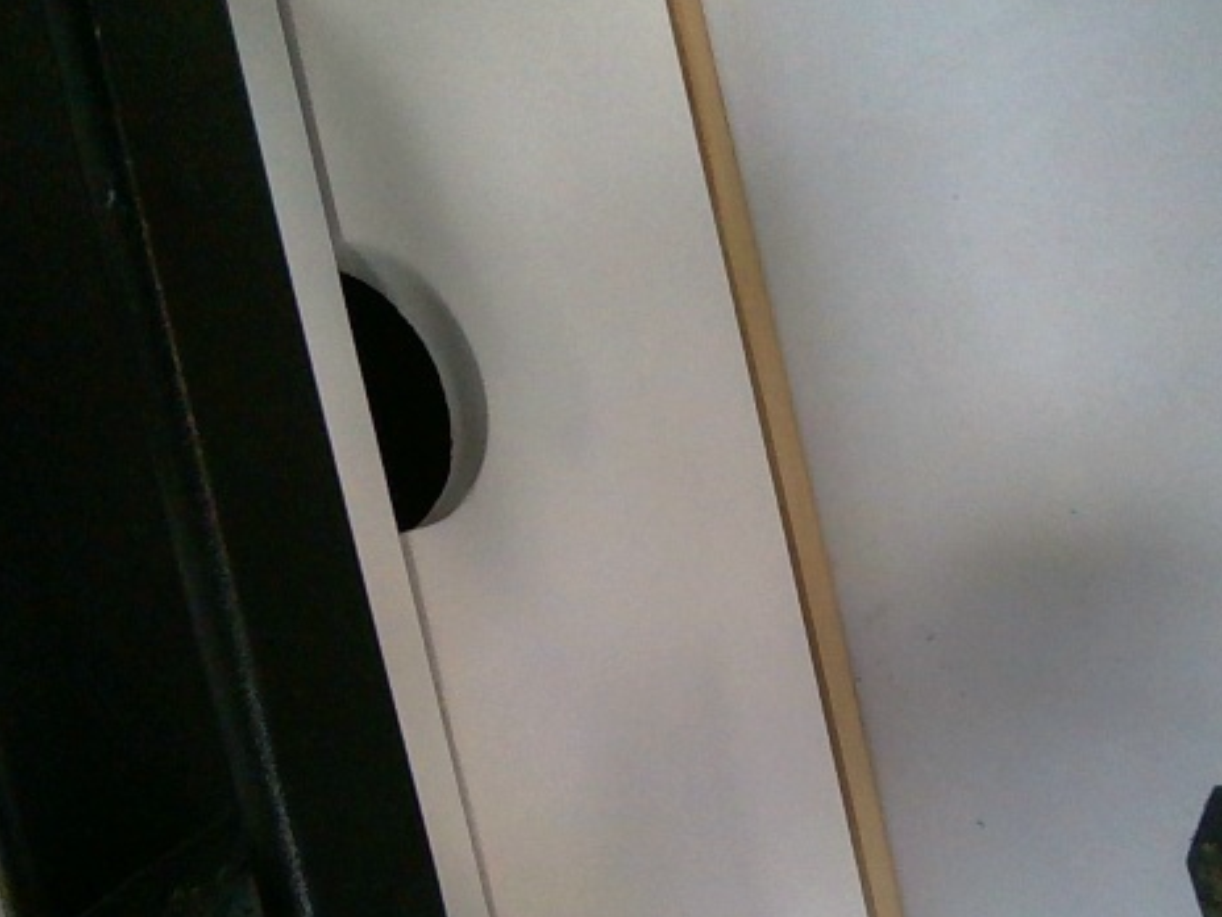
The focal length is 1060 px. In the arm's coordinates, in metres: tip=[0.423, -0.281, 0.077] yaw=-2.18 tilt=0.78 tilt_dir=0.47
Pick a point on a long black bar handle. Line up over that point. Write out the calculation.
Long black bar handle: at (233, 499)
Spot straight below the gripper: (1137, 636)
Offset right in the picture ~ -0.020 m
Offset up in the picture ~ 0.030 m
Picture right, in the arm's axes = (cos(yaw), sin(yaw)) = (cos(-2.18), sin(-2.18)) = (-0.572, -0.820)
Picture up, in the arm's axes = (-sin(yaw), cos(yaw)) = (0.820, -0.572)
Move = offset right * picture right + offset up * picture up = -0.020 * (-0.572, -0.820) + 0.030 * (0.820, -0.572) = (0.036, -0.001) m
New position = tip + move = (0.423, -0.281) + (0.036, -0.001) = (0.459, -0.282) m
Distance to move = sqrt(0.036**2 + (-0.001)**2) = 0.036 m
Lined up already (within 0.02 m)? 0.036 >= 0.02, so no
